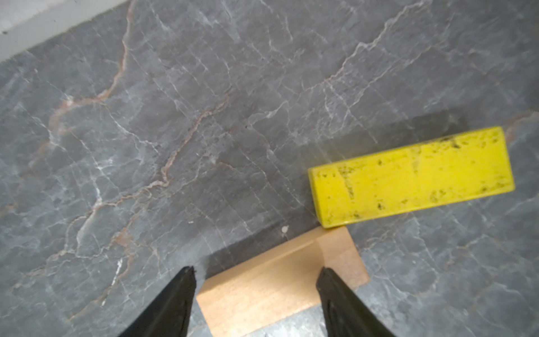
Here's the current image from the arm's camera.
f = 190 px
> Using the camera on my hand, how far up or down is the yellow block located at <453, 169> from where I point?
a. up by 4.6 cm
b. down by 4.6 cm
a. up by 4.6 cm
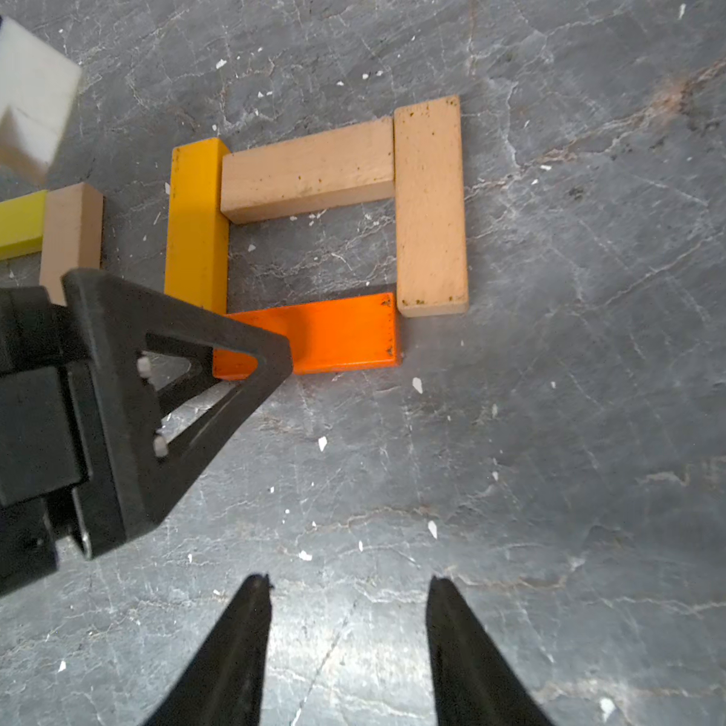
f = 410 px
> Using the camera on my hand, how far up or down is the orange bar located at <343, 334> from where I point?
Up by 1.8 cm
